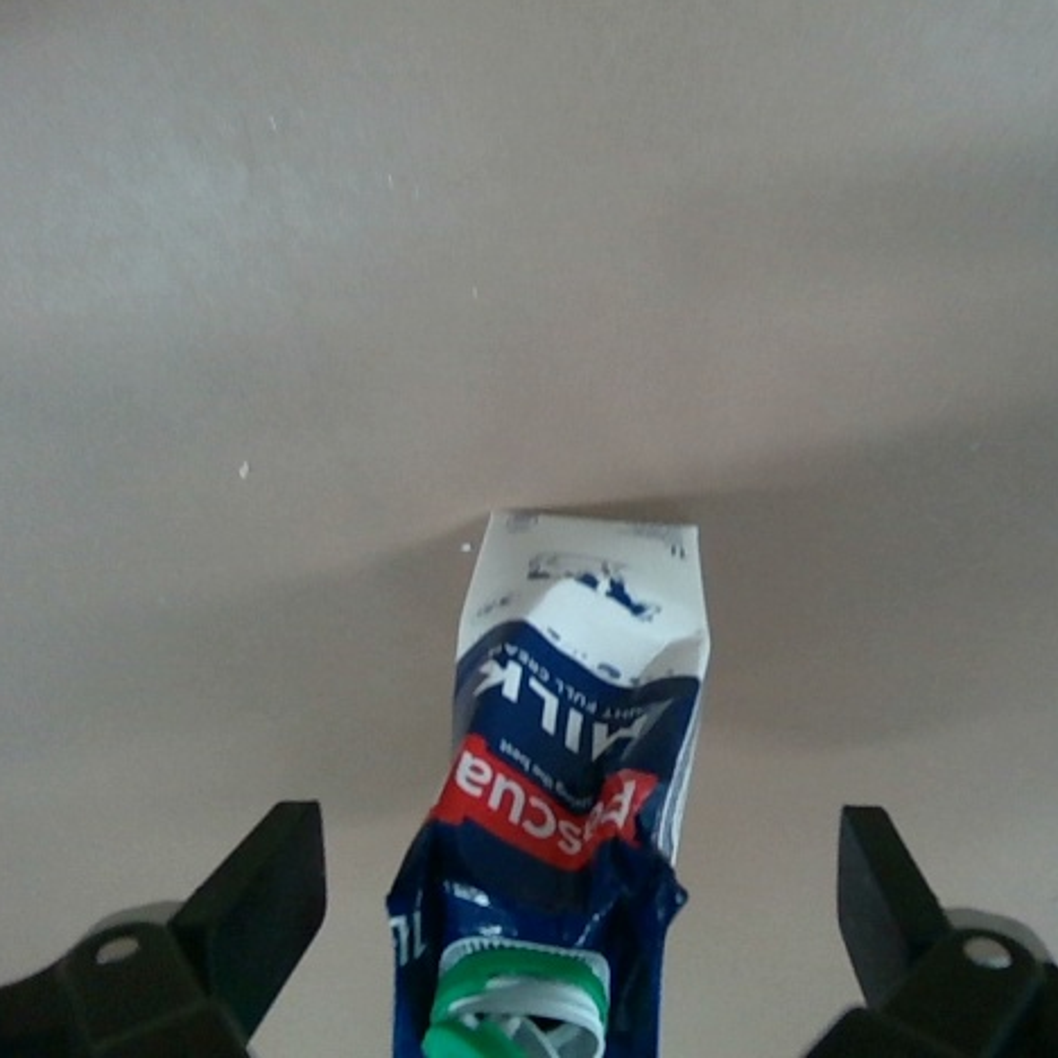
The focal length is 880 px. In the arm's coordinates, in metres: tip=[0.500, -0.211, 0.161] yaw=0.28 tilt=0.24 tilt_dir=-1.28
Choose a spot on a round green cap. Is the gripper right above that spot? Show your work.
Round green cap: pixel (518, 1011)
Where the gripper would land: (580, 856)
Error right in the picture: about -0.009 m
Error up in the picture: about -0.005 m
Picture right, in the arm's axes = (cos(yaw), sin(yaw)) = (cos(0.28), sin(0.28)) = (0.961, 0.276)
Picture up, in the arm's axes = (-sin(yaw), cos(yaw)) = (-0.276, 0.961)
Move = error right * picture right + error up * picture up = -0.009 * (0.961, 0.276) + (-0.005) * (-0.276, 0.961) = (-0.007, -0.007) m
Target = tip + move = (0.500, -0.211) + (-0.007, -0.007) = (0.493, -0.218) m
Distance to move = sqrt((-0.007)^2 + (-0.007)^2) = 0.010 m
Lined up (within 0.02 m)? 0.010 < 0.02, so yes
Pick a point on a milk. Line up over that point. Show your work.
Milk: pixel (575, 767)
Where the gripper would land: (580, 856)
Error right in the picture: about -0.002 m
Error up in the picture: about 0.009 m
Picture right, in the arm's axes = (cos(yaw), sin(yaw)) = (cos(0.28), sin(0.28)) = (0.961, 0.276)
Picture up, in the arm's axes = (-sin(yaw), cos(yaw)) = (-0.276, 0.961)
Move = error right * picture right + error up * picture up = -0.002 * (0.961, 0.276) + 0.009 * (-0.276, 0.961) = (-0.004, 0.008) m
Target = tip + move = (0.500, -0.211) + (-0.004, 0.008) = (0.496, -0.203) m
Distance to move = sqrt((-0.004)^2 + 0.008^2) = 0.009 m
Lined up already (within 0.02 m)? 0.009 < 0.02, so yes
